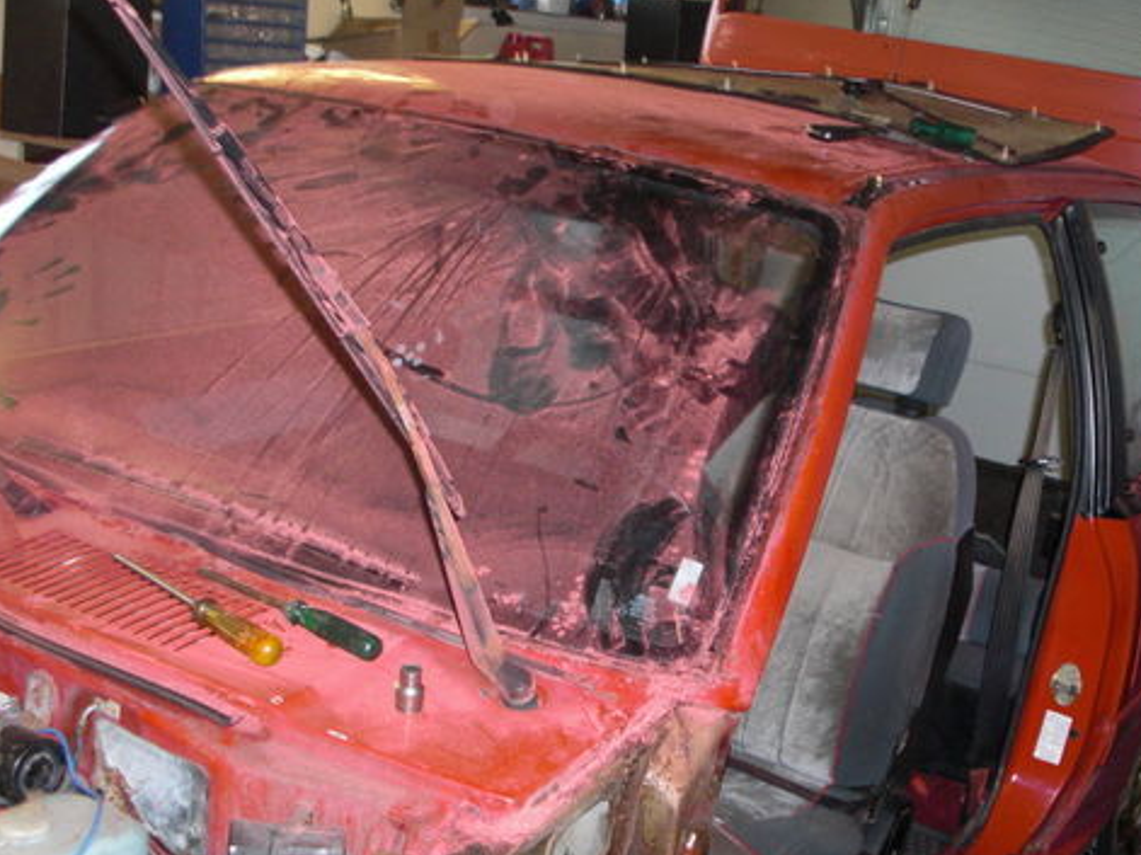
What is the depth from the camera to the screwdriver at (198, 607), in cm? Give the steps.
Opposite edges: (115, 553), (278, 661)
True size across the view ≈ 18.3 cm
Size in the image = √((278 - 115)² + (661 - 553)²) = 196 px
Focal length ≈ 1610 px
Distance from the camera = focal length × true size / size in the image = 1610 × 18.3 / 196 = 150.3 cm
